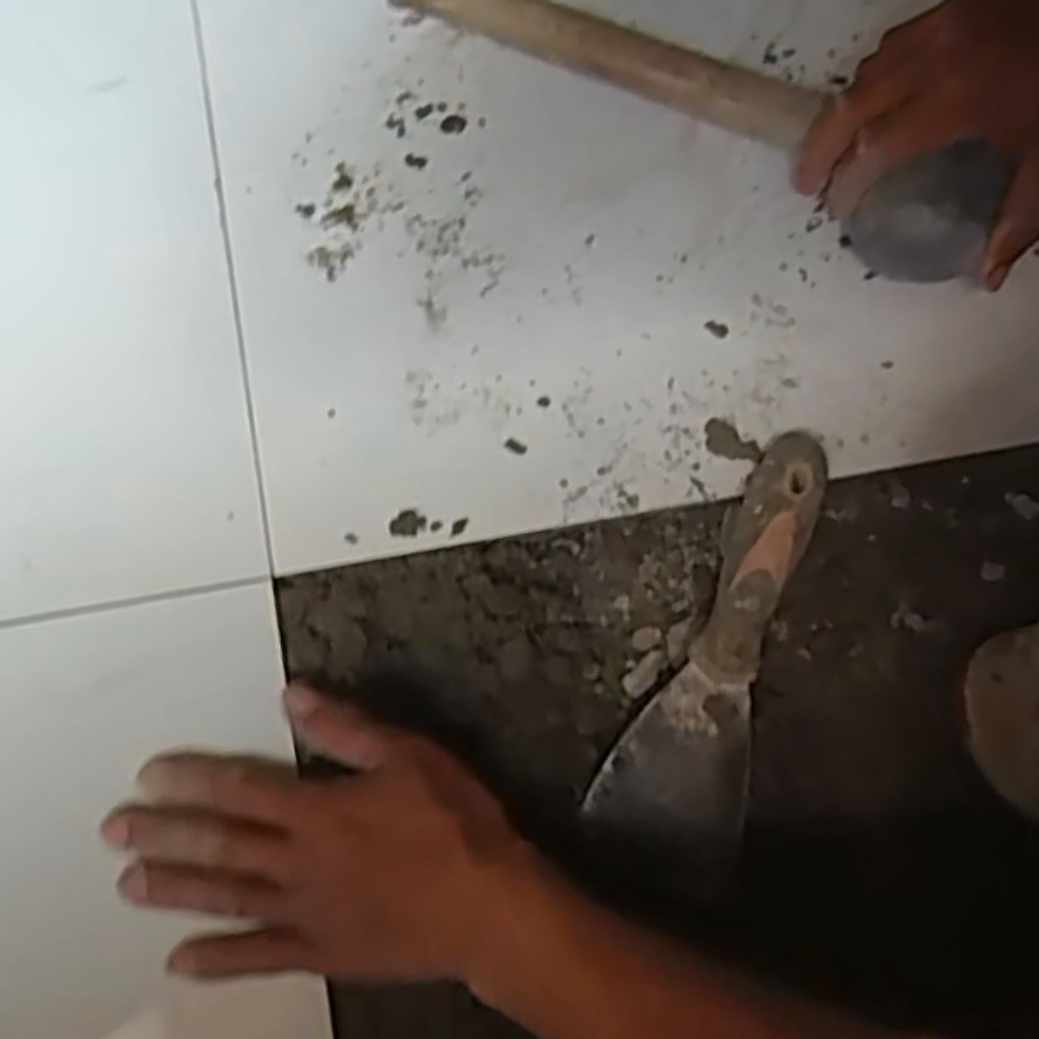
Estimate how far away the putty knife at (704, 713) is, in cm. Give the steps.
Edge pixels: (796, 431), (680, 895)
Real size parallel to the image plane ≈ 20.9 cm
Size in pixels = √((796 − 680)² + (895 − 431)²) = 478 px
Focal length ≈ 1040 px
Distance = focal length × real size / size in pixels = 1040 × 20.9 / 478 = 45.5 cm
